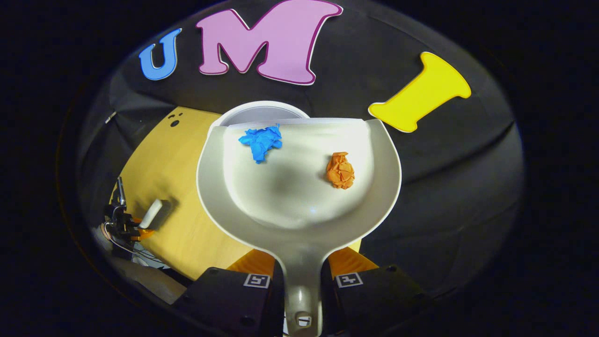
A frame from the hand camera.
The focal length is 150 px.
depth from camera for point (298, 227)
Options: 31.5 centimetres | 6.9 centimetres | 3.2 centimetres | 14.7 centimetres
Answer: 14.7 centimetres
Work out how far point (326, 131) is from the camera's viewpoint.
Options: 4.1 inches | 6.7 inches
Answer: 6.7 inches
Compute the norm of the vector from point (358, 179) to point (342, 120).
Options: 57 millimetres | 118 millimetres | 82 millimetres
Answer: 82 millimetres
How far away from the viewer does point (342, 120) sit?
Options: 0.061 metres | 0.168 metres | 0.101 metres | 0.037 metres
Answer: 0.168 metres
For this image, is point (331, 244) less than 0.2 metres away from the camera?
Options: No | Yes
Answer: Yes
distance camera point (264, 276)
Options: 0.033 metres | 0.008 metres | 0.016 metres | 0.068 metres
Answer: 0.068 metres
